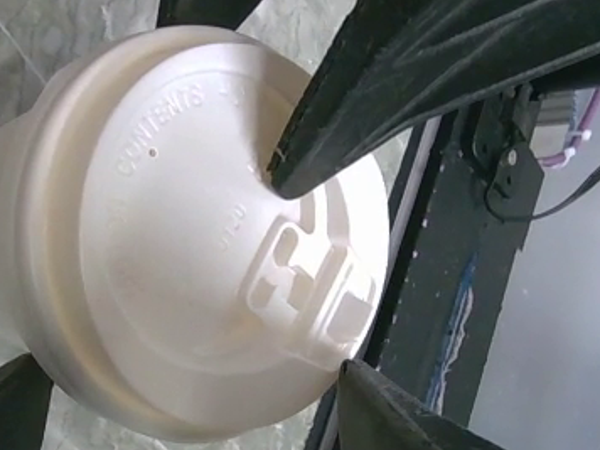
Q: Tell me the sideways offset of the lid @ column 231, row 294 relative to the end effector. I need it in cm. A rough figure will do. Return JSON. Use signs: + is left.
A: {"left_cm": -1}
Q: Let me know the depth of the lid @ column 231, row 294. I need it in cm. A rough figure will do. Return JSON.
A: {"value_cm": 13}
